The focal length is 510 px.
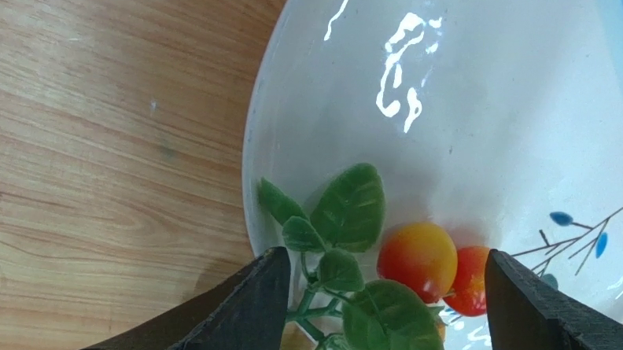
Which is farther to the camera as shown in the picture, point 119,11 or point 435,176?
point 435,176

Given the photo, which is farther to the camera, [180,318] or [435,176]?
[435,176]

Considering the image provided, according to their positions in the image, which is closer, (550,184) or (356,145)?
(356,145)

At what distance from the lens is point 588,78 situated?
0.16 m

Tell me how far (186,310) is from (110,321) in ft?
0.28

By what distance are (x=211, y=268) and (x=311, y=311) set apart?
36 millimetres

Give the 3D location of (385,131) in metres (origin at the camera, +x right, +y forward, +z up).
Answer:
(0.023, 0.154, 0.013)

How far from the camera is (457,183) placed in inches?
6.59

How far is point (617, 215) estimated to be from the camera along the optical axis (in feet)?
0.63

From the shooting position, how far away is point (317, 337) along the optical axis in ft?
0.55

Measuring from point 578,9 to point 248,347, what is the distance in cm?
13.7

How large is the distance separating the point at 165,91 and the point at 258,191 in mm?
36

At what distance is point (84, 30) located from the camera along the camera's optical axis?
5.30 inches

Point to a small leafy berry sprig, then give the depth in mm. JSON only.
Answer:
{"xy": [399, 296], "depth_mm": 149}

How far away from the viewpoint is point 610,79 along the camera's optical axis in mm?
164

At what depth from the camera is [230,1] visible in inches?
5.43

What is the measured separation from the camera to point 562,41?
15.4cm

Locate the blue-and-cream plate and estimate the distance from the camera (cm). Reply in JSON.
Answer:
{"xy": [493, 62], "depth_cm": 15.2}

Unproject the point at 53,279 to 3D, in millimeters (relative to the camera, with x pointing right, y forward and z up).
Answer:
(-75, 162, -31)
